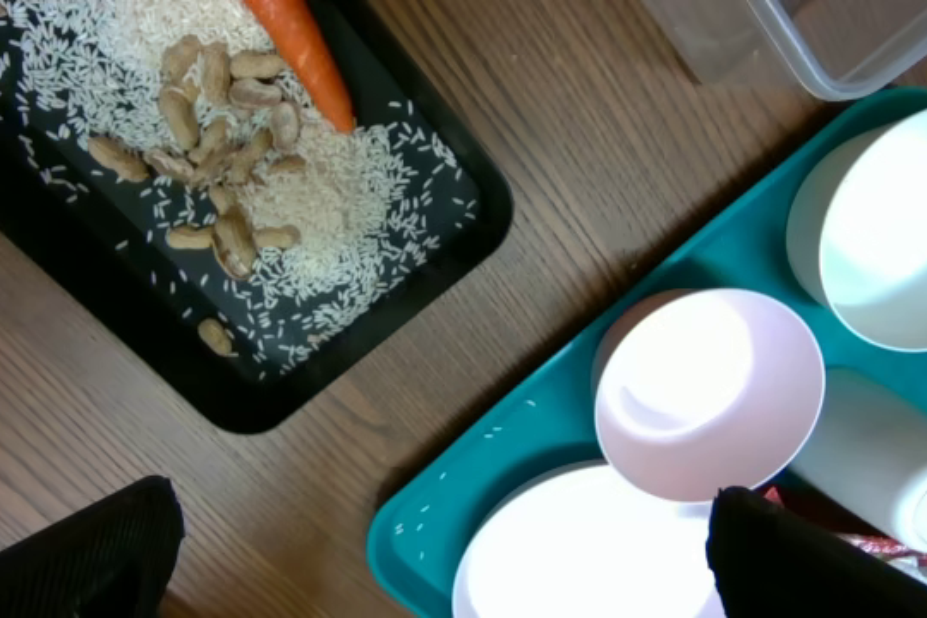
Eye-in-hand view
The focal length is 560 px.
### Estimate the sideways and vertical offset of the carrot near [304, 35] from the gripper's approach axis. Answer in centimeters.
left: 6.2 centimeters, up: 7.4 centimeters

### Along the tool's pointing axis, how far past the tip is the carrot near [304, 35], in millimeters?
about 203 millimeters

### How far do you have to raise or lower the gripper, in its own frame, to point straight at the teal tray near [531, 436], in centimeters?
down: 14.4 centimeters

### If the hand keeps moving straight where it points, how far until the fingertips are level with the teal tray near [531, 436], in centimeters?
about 19.8 centimeters

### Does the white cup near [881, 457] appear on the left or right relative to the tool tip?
right

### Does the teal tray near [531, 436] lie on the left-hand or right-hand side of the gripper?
right

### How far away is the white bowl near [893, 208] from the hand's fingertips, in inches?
about 13.1 inches

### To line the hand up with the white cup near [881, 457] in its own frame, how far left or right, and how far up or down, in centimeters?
right: 21.8 centimeters, down: 11.5 centimeters

